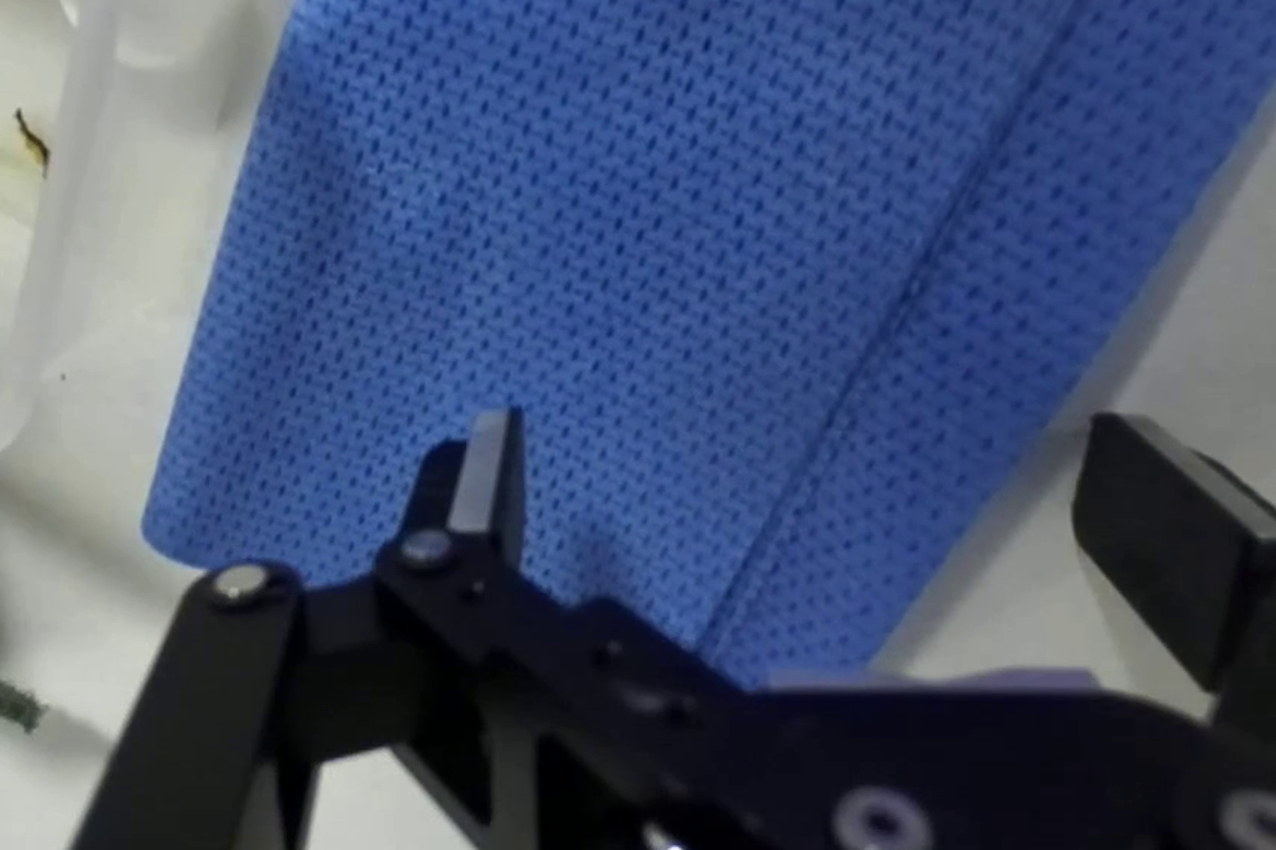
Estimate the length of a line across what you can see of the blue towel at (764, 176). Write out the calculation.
Physical span ~ 14.1 cm
Endpoints: (273, 72), (1155, 259)
Span in pixels = sqrt((1155 - 273)**2 + (259 - 72)**2) = 902 px
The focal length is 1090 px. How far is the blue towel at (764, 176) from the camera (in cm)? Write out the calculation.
Distance from the camera = focal length * physical span / span in pixels = 1090 * 14.1 / 902 = 17.0 cm
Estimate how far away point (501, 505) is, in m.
0.132
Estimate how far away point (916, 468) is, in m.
0.174
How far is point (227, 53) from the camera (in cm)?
20.2
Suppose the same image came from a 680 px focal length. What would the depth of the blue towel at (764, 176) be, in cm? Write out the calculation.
Distance from the camera = focal length * physical span / span in pixels = 680 * 14.1 / 902 = 10.6 cm
